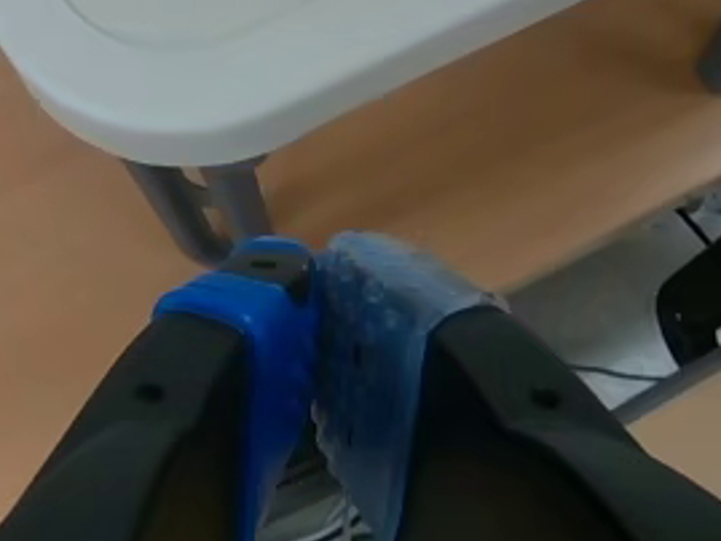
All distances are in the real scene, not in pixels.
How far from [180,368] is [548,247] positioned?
1.346 ft

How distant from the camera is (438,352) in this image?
0.342ft

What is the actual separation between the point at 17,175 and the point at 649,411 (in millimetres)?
310

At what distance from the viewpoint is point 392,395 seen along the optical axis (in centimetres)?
11.4

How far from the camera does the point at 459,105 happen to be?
20.08 inches

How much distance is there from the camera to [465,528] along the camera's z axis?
0.100 metres

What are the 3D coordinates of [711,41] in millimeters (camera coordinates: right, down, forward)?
(154, -102, 487)

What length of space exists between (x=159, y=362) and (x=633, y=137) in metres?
0.436

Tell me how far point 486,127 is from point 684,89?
0.091 m

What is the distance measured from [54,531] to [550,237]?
43.7 centimetres

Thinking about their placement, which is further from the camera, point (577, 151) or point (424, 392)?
point (577, 151)

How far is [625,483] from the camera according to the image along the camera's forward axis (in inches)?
3.21

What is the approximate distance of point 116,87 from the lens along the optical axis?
0.874 feet

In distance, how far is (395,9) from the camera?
0.899ft

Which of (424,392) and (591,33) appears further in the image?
(591,33)

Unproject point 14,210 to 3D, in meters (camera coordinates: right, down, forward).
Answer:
(-0.169, -0.029, 0.498)

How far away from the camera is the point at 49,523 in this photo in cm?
7.3

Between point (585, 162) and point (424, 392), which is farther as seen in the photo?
point (585, 162)

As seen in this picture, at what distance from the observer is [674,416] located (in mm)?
464

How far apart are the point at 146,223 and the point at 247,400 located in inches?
15.78

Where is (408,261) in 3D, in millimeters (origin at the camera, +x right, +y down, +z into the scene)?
(5, -1, 121)
